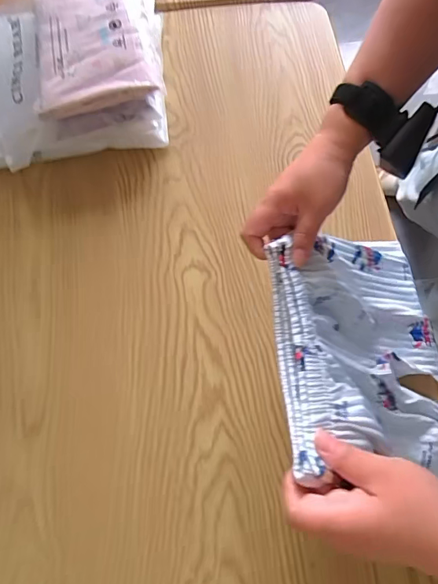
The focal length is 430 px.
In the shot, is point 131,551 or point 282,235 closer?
point 282,235

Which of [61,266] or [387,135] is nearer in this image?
[387,135]

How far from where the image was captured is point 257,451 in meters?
0.555

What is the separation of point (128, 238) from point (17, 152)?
0.187m

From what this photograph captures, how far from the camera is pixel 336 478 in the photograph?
343mm

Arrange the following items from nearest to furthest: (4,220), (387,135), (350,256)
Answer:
(387,135) → (350,256) → (4,220)

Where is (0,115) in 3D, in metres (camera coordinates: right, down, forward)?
(-0.265, -0.224, 0.554)

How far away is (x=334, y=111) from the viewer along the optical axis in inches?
13.61

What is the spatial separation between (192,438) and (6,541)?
0.653ft

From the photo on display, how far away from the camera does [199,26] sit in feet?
2.100

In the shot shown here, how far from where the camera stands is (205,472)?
56.2 centimetres

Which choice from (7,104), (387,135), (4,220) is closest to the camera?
(387,135)

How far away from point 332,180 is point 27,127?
40.1 cm

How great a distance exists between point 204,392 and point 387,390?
0.210 meters

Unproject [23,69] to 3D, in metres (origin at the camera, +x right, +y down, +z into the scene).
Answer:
(-0.248, -0.287, 0.552)

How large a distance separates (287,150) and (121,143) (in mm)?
228

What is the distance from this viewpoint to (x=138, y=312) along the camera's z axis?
59.8cm

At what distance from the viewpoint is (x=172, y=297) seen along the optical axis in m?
0.588

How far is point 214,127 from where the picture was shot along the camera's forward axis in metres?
0.608

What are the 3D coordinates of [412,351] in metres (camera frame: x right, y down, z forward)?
(0.234, 0.067, 0.528)

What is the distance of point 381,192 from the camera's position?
1.801ft

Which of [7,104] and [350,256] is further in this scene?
[7,104]

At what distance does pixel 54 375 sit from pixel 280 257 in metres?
0.361
